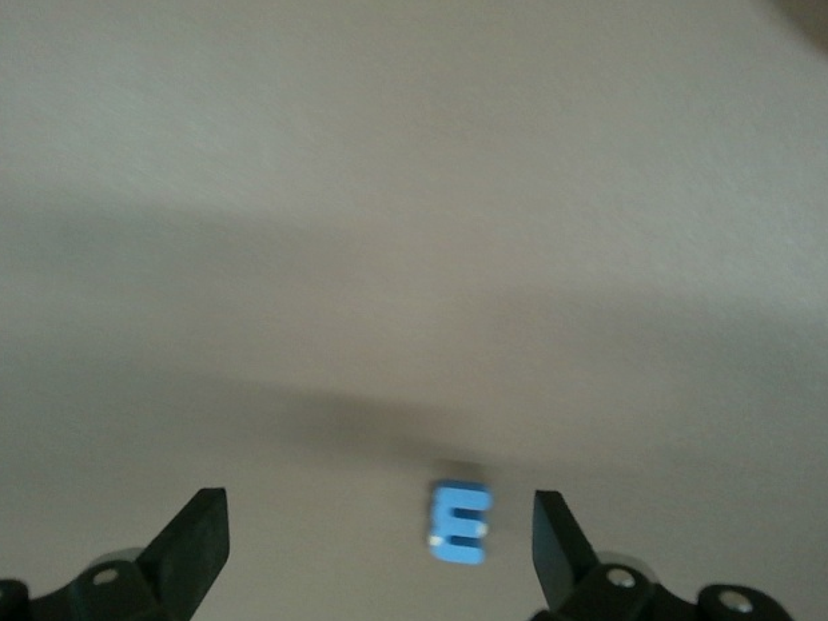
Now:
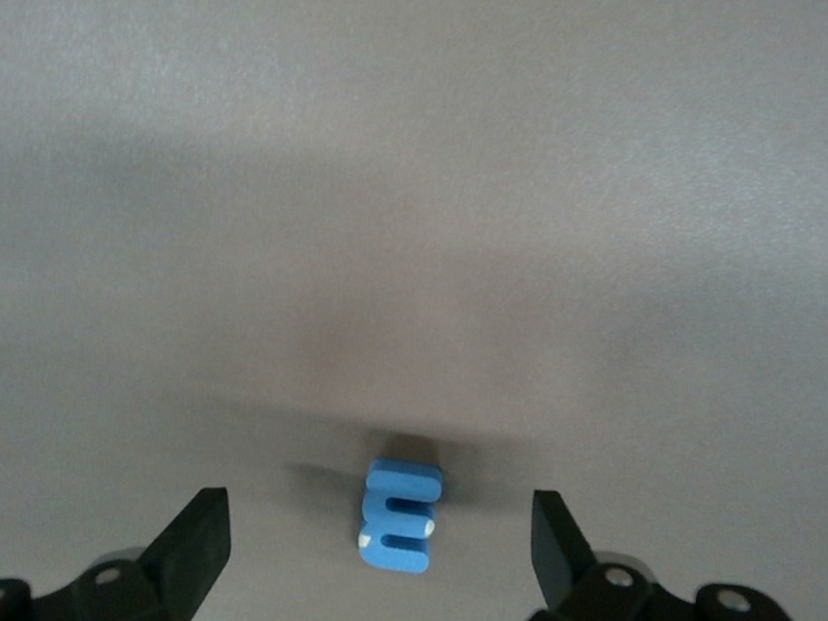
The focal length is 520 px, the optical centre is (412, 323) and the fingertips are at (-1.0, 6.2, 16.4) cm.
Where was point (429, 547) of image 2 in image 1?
[484, 544]
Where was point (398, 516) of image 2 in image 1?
[460, 521]
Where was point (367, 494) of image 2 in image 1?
[436, 505]
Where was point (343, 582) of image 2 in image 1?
[417, 573]
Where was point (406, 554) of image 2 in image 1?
[466, 550]
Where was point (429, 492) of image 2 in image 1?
[481, 502]
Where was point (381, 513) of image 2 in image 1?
[447, 519]
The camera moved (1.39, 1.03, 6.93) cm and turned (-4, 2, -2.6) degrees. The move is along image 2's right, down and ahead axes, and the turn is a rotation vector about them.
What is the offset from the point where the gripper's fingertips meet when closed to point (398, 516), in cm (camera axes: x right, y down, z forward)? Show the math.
Same point in image 1: (460, 521)
Lens distortion: small
Corrected for the turn = (460, 521) rotated by (4, -2, 2.6) degrees = (433, 482)
Shift in x = 433 - 398 = 35 px
Pixels from centre = 433 - 412 = 21 px
Depth = (focal length · move right - pixels from centre · move ahead) / shift = (520 · 1.39 - 21 · 6.93) / 35 = (722.8 - 145.53) / 35 = 577.27 / 35 = 16.5 cm
Right of the camera = (x - centre x) · depth / focal length = (398 - 412) · 16.5 / 520 = -0.4 cm
Down from the camera = (y - centre y) · depth / focal length = (516 - 323) · 16.5 / 520 = 6.1 cm
Offset = (right, down, depth) - fingertips = (-0.4, 6.1, 16.5) - (-1.0, 6.2, 16.4) = (0.6, -0.1, 0.1) cm
If I closed now, would that point be between the fingertips? yes
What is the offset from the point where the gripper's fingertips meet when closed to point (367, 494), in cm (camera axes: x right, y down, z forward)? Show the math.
Same point in image 1: (436, 505)
Lens distortion: small
Corrected for the turn = (436, 505) rotated by (4, -2, 2.6) degrees = (410, 466)
Shift in x = 410 - 367 = 43 px
Pixels from centre = 410 - 412 = -2 px
Depth = (focal length · move right - pixels from centre · move ahead) / shift = (520 · 1.39 - (-2) · 6.93) / 43 = (722.8 - (-13.86)) / 43 = 736.66 / 43 = 17.1 cm
Right of the camera = (x - centre x) · depth / focal length = (367 - 412) · 17.1 / 520 = -1.5 cm
Down from the camera = (y - centre y) · depth / focal length = (494 - 323) · 17.1 / 520 = 5.6 cm
Offset = (right, down, depth) - fingertips = (-1.5, 5.6, 17.1) - (-1.0, 6.2, 16.4) = (-0.5, -0.6, 0.7) cm
If I closed now, would that point be between the fingertips? maybe
